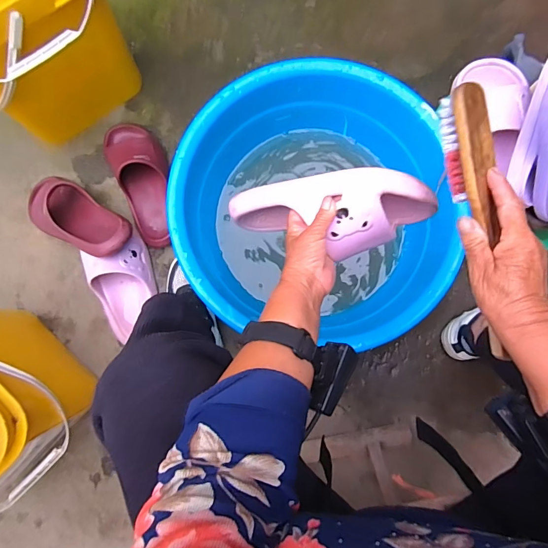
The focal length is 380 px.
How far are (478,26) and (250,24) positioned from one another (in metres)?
0.47

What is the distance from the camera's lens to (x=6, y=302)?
2.358 feet

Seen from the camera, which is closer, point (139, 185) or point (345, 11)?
point (139, 185)

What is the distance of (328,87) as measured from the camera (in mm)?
637

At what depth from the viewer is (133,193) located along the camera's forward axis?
2.380ft

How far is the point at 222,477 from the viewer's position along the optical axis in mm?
263

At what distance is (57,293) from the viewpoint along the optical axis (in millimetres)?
720

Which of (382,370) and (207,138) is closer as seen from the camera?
(207,138)

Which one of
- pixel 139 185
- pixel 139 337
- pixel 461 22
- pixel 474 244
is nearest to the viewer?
pixel 474 244

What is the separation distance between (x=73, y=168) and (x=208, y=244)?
13.49 inches

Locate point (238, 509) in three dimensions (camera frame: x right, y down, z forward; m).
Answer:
(-0.023, 0.150, 0.246)

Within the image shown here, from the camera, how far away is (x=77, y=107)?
0.71m

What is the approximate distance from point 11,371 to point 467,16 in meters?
1.03

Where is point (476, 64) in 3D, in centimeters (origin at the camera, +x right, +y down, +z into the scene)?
(31.8, -32.9, 60.4)

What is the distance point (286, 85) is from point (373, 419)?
61.3 centimetres

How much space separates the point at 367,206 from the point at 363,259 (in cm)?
43.0

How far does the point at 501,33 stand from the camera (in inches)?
31.56

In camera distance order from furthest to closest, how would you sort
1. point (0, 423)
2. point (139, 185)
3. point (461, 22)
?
point (461, 22) → point (139, 185) → point (0, 423)

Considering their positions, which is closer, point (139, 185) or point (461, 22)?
point (139, 185)

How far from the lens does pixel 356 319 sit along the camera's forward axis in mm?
638

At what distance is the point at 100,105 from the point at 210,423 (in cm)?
68.3

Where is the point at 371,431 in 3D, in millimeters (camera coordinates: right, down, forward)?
(177, 286, 698)

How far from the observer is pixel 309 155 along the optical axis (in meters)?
0.73
